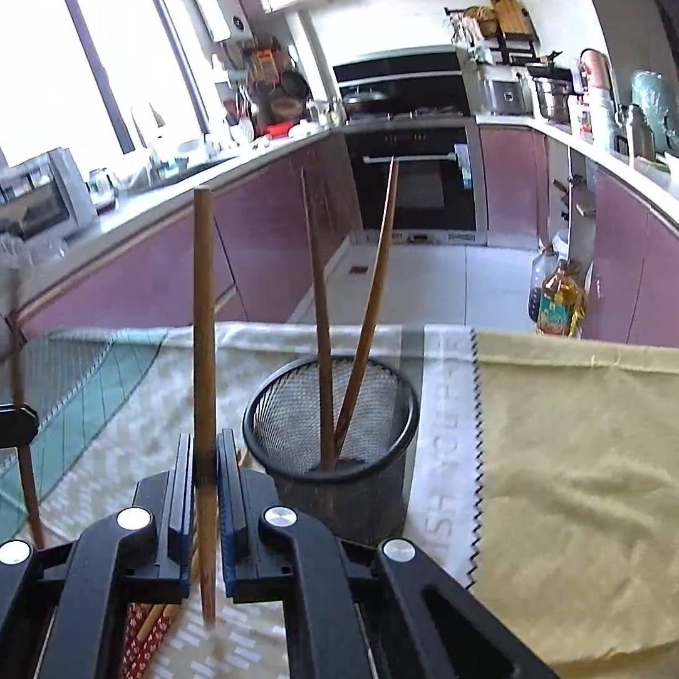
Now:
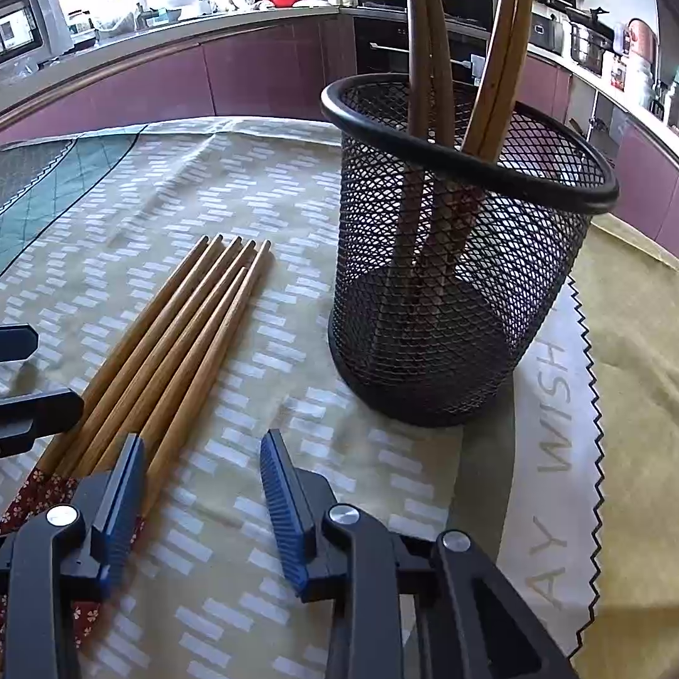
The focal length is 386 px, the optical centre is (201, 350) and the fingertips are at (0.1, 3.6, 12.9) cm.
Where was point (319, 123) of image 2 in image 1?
[293, 328]
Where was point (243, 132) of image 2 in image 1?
[237, 345]
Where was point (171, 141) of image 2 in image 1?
[185, 354]
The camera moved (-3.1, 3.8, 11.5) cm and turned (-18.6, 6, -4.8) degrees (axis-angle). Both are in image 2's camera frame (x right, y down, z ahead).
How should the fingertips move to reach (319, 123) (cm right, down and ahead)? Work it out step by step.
In image 1: (293, 328)
Lens distortion: too large to triangulate
Estimated depth ≈ 25.3 cm
Right of the camera ≈ 9.2 cm
Down from the camera ≈ -17.8 cm
From the fingertips = (right, down, depth) - fingertips = (9.2, -17.8, 25.3) - (0.1, 3.6, 12.9) = (9.1, -21.4, 12.4) cm
Between the fingers? no
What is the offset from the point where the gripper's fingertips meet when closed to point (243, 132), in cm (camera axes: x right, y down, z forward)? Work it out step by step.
In image 1: (237, 345)
Lens distortion: too large to triangulate
Estimated depth ≈ 26.8 cm
Right of the camera ≈ 3.4 cm
Down from the camera ≈ -17.2 cm
From the fingertips = (right, down, depth) - fingertips = (3.4, -17.2, 26.8) - (0.1, 3.6, 12.9) = (3.3, -20.8, 13.9) cm
Between the fingers? no
